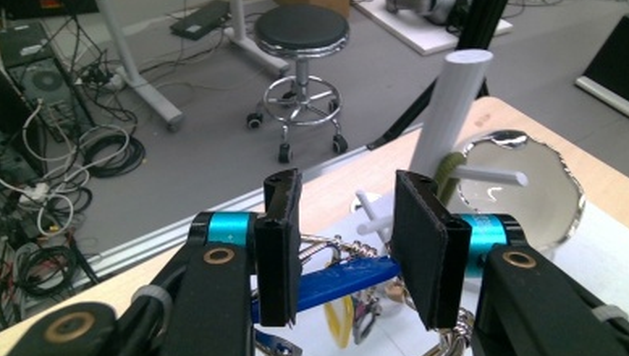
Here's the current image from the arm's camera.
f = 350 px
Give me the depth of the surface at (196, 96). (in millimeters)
Close to 1621 millimeters.
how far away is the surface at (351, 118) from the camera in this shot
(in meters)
It's 1.548 meters away.
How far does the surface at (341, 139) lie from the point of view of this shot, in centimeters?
138.6 centimeters, roughly.
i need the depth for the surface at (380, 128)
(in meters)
Roughly 1.516 meters from the viewpoint.
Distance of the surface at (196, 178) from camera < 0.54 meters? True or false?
false
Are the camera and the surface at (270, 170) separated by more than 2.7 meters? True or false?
false
